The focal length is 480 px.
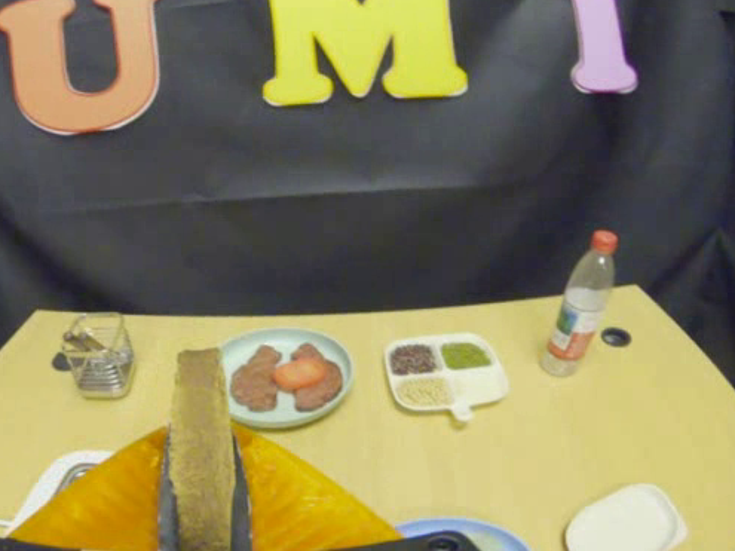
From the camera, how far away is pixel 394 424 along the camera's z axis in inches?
22.94

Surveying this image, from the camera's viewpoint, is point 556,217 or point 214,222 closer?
point 214,222

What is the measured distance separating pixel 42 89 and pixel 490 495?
954 millimetres

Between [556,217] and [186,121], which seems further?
[556,217]

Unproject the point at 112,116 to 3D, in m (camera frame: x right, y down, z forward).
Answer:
(-0.416, -0.305, 0.673)

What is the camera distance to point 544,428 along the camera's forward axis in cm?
56.5

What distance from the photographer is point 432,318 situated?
0.803 meters

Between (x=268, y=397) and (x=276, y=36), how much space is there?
0.636m

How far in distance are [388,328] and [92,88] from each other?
0.677 metres

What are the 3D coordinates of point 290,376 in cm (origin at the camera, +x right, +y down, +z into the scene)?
(-9.6, 15.5, 62.1)

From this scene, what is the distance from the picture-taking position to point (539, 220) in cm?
92.2

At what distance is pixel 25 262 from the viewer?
750mm

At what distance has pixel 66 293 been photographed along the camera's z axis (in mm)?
796

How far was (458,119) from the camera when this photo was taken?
805 mm

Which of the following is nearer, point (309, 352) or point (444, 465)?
point (444, 465)

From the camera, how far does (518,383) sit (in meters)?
0.648

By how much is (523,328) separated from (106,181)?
0.771 m

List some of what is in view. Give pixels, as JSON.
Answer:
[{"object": "brown bread slice", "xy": [202, 455]}]
